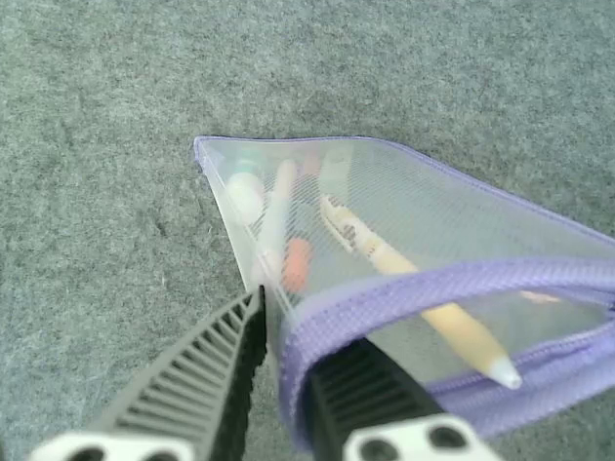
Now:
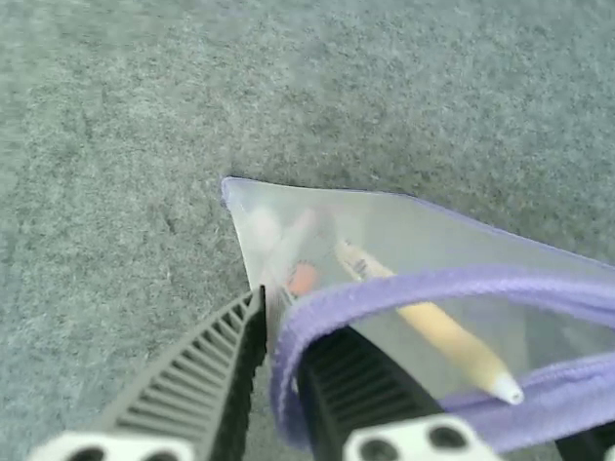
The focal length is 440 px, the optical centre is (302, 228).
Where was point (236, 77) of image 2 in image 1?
[218, 69]
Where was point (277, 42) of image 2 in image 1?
[258, 28]
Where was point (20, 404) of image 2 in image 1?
[24, 425]
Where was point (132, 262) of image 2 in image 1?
[125, 270]
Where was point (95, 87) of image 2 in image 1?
[71, 92]
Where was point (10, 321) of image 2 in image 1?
[6, 341]
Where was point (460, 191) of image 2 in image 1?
[463, 167]
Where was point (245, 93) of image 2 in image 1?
[229, 84]
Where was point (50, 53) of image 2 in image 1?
[22, 61]
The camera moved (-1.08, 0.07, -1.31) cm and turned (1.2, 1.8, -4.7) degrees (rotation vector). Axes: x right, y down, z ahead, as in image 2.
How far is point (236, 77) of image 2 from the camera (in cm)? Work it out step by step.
In image 1: (218, 69)
Lens distortion: small
Corrected for the turn = (218, 69) rotated by (-1.2, -1.8, 4.7) degrees = (217, 72)
Shift in x = 217 - 236 = -19 px
Pixels from centre = 217 - 302 = -85 px
Depth = (focal length * move right - pixels from centre * move ahead) / shift = (440 * (-1.08) - (-85) * (-1.31)) / (-19) = (-475.2 - 111.35) / (-19) = -586.55 / (-19) = 30.9 cm
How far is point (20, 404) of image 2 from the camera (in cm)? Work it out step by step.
In image 1: (24, 425)
Lens distortion: small
Corrected for the turn = (24, 425) rotated by (-1.2, -1.8, 4.7) degrees = (-15, 416)
Shift in x = -15 - 20 = -35 px
Pixels from centre = -15 - 302 = -317 px
Depth = (focal length * move right - pixels from centre * move ahead) / shift = (440 * (-1.08) - (-317) * (-1.31)) / (-35) = (-475.2 - 415.27) / (-35) = -890.47 / (-35) = 25.4 cm
